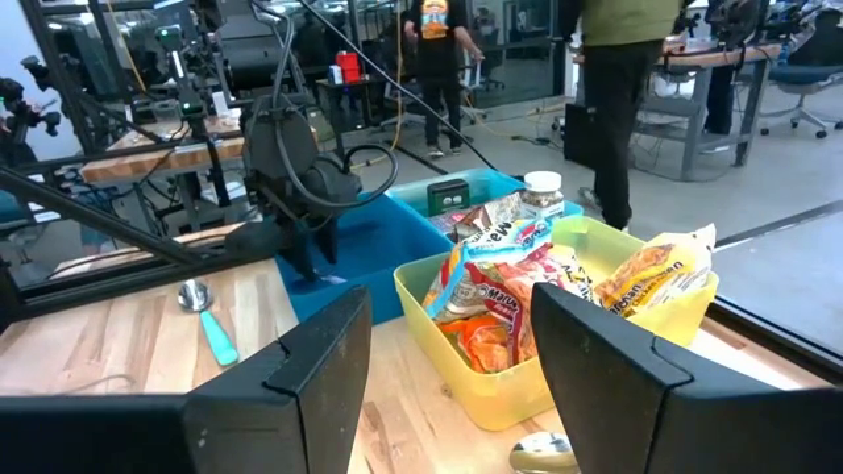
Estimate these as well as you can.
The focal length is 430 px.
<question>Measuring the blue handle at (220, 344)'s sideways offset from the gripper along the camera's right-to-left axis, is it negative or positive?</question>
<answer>Positive</answer>
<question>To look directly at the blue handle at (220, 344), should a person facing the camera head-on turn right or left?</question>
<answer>Right</answer>
